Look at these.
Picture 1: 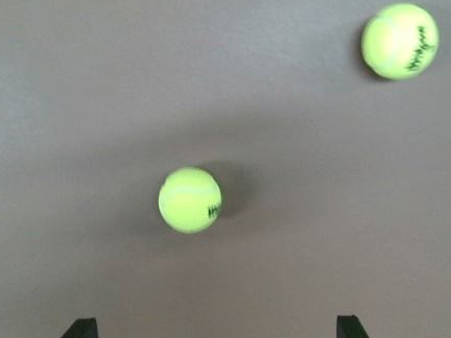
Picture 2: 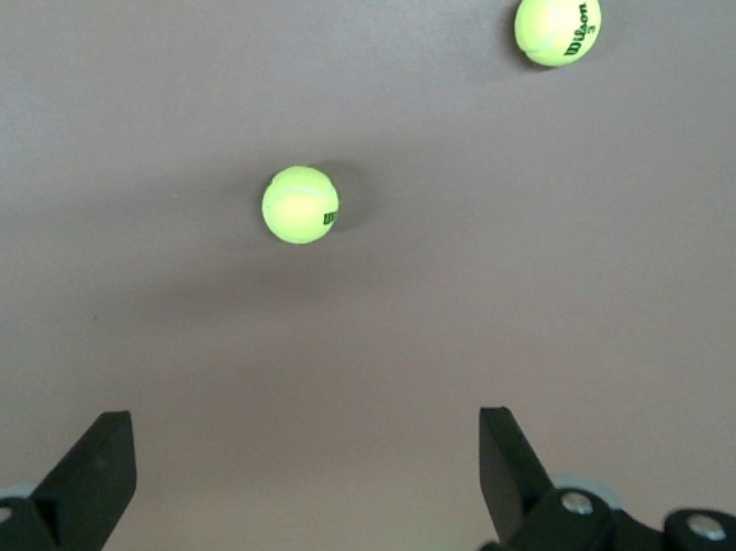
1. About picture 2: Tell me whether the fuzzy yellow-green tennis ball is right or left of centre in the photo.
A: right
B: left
A
